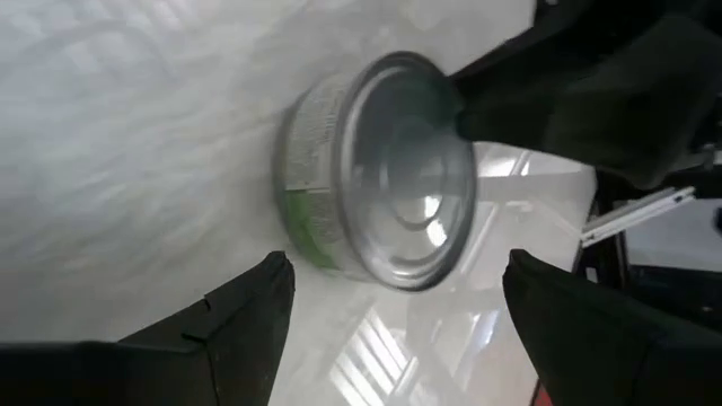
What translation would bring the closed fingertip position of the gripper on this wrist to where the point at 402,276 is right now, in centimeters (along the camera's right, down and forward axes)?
(0.3, 0.5, 1.6)

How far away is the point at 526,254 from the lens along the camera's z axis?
0.333 ft

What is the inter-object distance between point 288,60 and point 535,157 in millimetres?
317

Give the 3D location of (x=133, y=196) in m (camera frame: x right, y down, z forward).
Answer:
(-0.065, -0.003, 0.102)

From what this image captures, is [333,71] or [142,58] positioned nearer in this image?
[142,58]

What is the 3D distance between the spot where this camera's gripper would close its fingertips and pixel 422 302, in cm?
12.0

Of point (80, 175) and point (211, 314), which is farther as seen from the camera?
point (80, 175)

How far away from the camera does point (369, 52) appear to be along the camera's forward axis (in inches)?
7.29

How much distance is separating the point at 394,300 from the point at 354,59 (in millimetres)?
125

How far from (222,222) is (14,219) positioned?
0.170 feet

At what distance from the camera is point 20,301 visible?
0.276 feet

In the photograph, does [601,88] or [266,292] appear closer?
[266,292]

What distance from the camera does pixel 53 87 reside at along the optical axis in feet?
0.294

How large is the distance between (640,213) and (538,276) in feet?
1.670

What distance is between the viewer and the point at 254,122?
133 mm

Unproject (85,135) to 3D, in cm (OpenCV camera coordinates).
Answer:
(-7.3, -1.9, 9.4)

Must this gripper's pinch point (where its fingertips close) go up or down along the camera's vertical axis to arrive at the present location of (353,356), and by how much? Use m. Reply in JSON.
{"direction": "down", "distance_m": 0.052}

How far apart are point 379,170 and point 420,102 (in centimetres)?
3.3

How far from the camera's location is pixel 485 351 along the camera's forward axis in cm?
29.2

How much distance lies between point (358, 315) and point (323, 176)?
87 millimetres

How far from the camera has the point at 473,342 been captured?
0.274 m

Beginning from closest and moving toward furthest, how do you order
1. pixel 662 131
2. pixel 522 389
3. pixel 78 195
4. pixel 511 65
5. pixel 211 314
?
pixel 211 314, pixel 78 195, pixel 662 131, pixel 511 65, pixel 522 389

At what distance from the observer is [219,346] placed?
0.062 metres

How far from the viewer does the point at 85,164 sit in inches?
3.71

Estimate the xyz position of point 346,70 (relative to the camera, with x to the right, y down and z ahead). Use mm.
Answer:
(-8, -64, 172)

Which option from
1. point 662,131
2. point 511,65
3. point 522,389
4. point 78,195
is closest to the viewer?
point 78,195

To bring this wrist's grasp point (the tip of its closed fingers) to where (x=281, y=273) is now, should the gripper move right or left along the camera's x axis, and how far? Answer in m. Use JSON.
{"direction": "left", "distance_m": 0.031}
